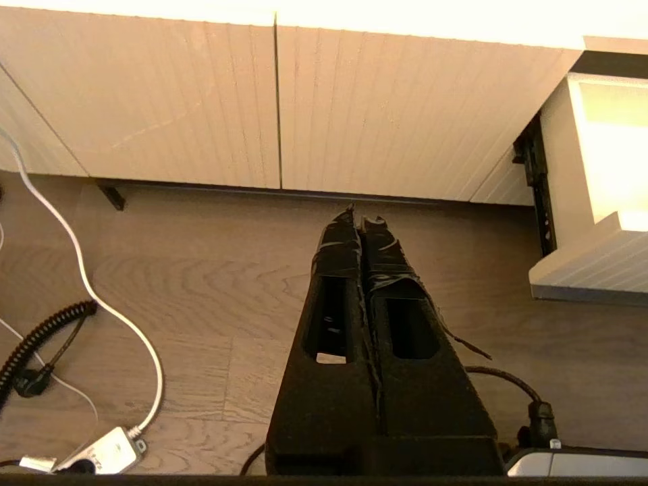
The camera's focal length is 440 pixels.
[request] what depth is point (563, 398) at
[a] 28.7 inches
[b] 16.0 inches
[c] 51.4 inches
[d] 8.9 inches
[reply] [a] 28.7 inches
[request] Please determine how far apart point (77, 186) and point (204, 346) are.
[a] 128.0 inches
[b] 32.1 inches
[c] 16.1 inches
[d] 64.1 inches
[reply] [c] 16.1 inches
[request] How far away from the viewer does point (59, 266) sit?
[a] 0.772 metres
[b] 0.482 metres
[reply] [a] 0.772 metres
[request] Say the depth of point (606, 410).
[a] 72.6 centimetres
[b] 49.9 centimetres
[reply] [a] 72.6 centimetres
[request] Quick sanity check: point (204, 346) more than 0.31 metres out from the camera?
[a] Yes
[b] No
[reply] [a] Yes
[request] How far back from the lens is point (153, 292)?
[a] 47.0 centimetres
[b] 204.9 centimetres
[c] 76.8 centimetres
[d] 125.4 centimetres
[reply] [c] 76.8 centimetres
